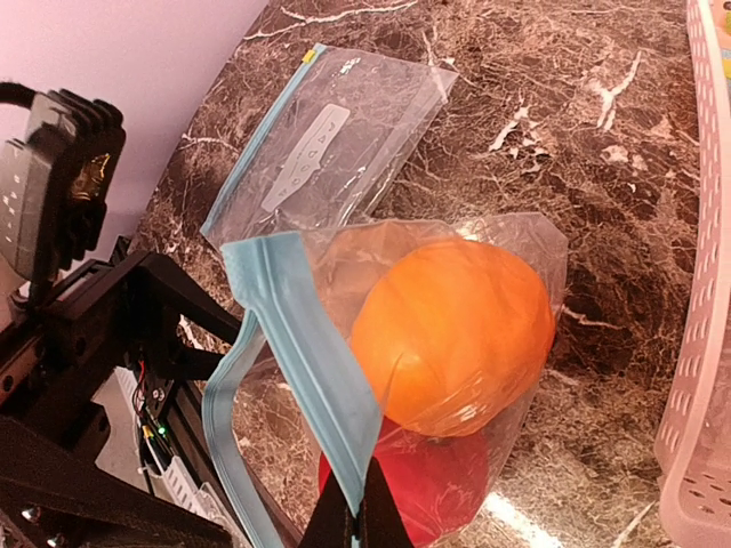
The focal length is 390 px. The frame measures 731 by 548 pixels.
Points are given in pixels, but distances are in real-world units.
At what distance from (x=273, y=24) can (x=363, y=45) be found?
18.8cm

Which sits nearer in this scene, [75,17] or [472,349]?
[472,349]

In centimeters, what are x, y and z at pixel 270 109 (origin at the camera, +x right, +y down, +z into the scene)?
(-8.5, -16.6, 36.2)

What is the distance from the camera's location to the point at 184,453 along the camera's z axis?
0.34 metres

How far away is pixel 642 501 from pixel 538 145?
0.691ft

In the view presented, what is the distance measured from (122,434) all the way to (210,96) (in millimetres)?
466

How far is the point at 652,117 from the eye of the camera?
6.74 inches

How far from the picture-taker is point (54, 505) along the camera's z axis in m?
0.07

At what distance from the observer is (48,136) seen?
7.2 cm

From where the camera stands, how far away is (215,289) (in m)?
0.36

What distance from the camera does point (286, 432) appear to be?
0.903 ft

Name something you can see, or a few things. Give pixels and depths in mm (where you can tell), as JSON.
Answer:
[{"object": "red fruit", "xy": [440, 484]}, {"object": "orange fruit", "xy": [451, 331], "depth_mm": 107}]

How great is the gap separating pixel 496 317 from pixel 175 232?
0.41m

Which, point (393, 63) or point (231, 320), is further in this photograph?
point (393, 63)

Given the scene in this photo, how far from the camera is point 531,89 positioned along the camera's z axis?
220 mm

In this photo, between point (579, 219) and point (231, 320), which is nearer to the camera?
point (231, 320)

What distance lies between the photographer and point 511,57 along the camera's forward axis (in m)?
0.23

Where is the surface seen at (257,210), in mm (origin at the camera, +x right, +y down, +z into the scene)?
(-87, -57, 338)
